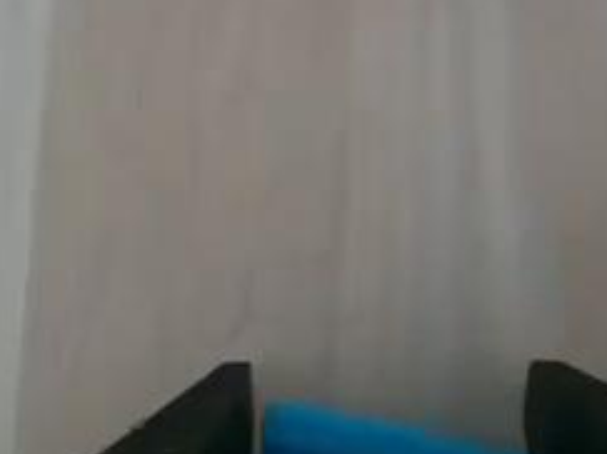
estimated depth of the spot at pixel [238, 125] (centimeters)	10.9
Distance (the spot at pixel [238, 125], the spot at pixel [236, 365]) (centimeters)	3.2
3D dist the spot at pixel [76, 143] to the spot at pixel [143, 133] (centimeters)	1.0
range to the spot at pixel [308, 213] (centimeters)	10.7
distance the spot at pixel [8, 66] to the spot at pixel [131, 83] (centimeters)	1.8
the spot at pixel [76, 143] distance to camera (centimeters)	11.1
camera depth of the spot at pixel [143, 133] (centimeters)	11.0
the spot at pixel [8, 66] distance to camera (centimeters)	11.3
